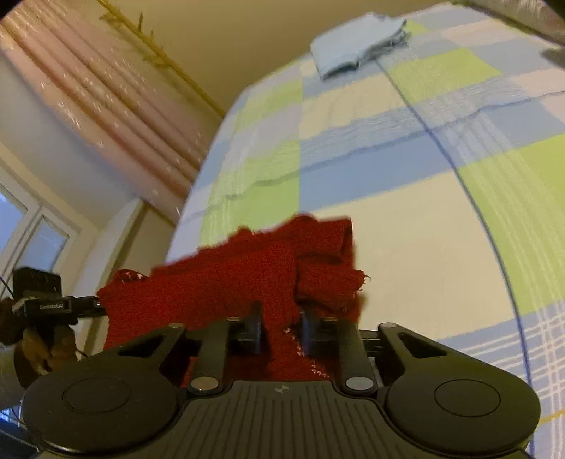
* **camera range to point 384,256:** 19 centimetres
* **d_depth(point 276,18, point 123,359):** 97 centimetres
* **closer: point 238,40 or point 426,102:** Point 426,102
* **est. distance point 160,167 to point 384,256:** 105 centimetres
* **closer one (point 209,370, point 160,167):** Point 209,370
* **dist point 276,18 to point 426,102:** 131 centimetres
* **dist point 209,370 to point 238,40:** 160 centimetres
